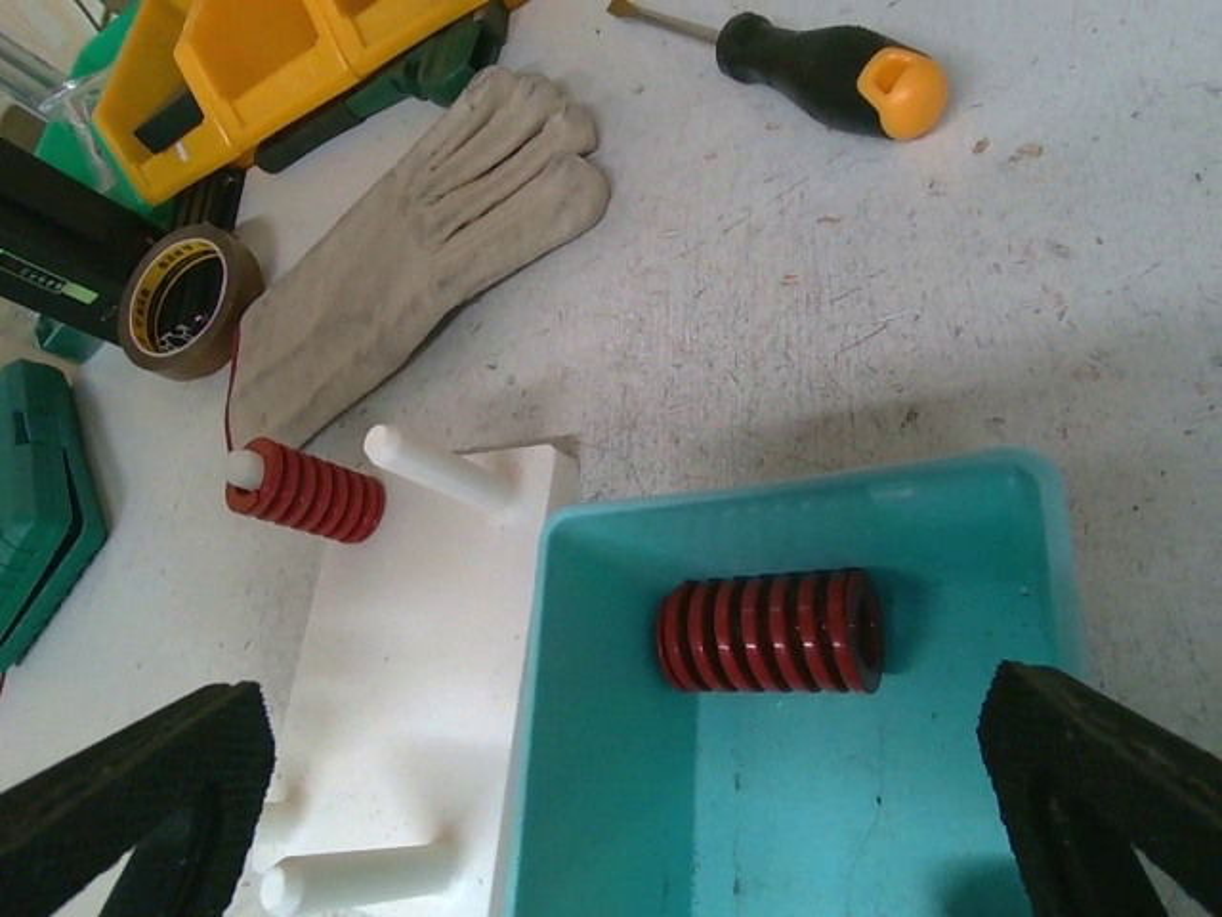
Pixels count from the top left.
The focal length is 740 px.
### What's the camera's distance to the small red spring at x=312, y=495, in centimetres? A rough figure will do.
Looking through the camera, the small red spring at x=312, y=495 is about 27 centimetres away.

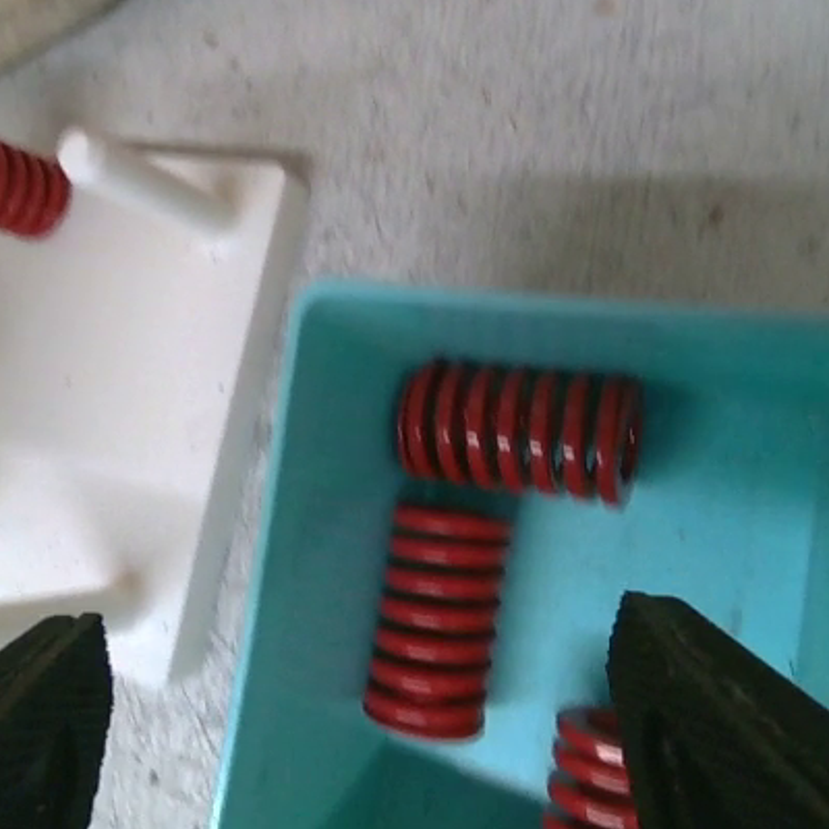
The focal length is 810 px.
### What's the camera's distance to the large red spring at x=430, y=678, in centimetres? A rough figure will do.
Looking through the camera, the large red spring at x=430, y=678 is about 19 centimetres away.

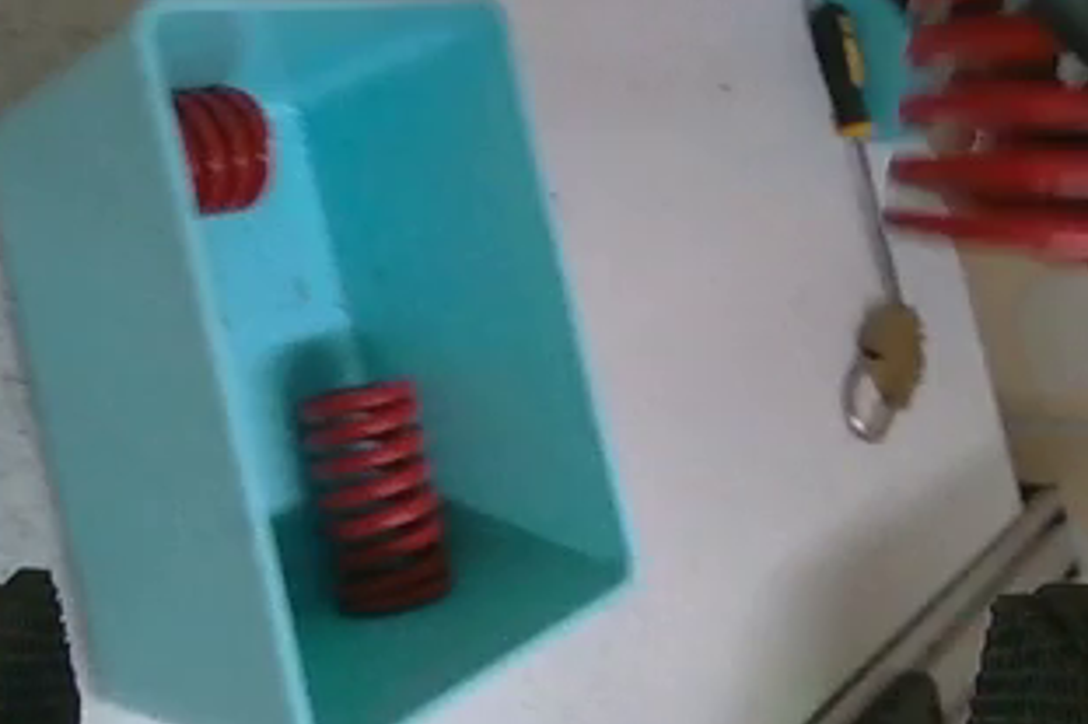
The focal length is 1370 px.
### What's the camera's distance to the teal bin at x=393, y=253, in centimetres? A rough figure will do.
Looking through the camera, the teal bin at x=393, y=253 is about 35 centimetres away.

